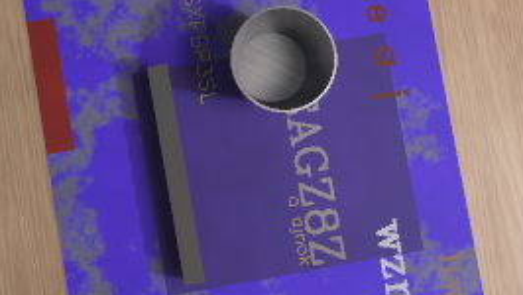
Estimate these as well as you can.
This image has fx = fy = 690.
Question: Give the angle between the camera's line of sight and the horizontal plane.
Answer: 83°

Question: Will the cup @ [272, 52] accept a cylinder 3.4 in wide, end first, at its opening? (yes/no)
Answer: no

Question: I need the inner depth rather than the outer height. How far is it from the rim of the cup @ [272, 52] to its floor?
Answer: 1.8 in

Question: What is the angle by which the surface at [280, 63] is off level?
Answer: 0°

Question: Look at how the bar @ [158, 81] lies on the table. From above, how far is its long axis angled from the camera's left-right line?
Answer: 80°

